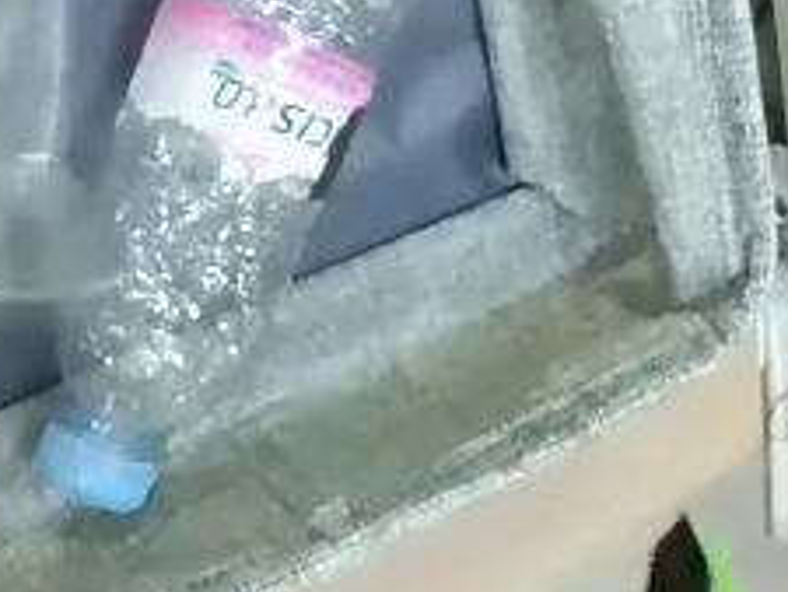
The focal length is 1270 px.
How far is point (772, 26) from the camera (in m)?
1.53
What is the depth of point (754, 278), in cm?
33.8
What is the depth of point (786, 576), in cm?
202.9
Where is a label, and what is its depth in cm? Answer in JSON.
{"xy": [271, 92], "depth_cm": 29.7}
